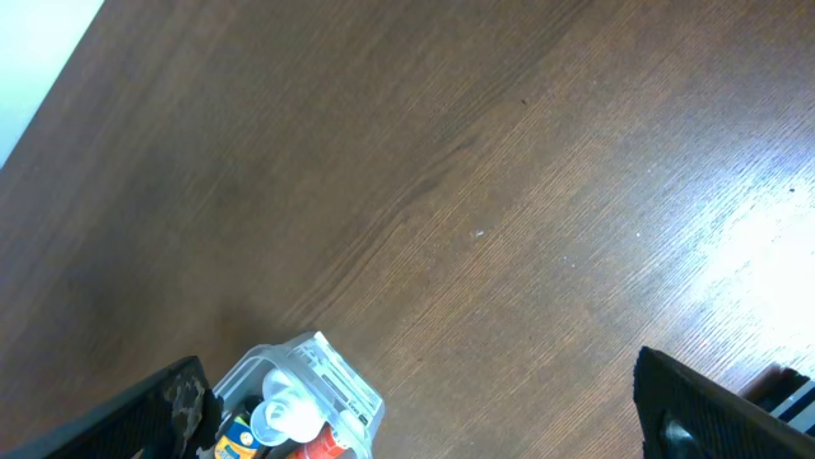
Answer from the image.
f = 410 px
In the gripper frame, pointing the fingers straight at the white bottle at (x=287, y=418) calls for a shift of 100 millimeters left and 222 millimeters down.
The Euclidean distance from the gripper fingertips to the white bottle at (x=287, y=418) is 302 millimeters.
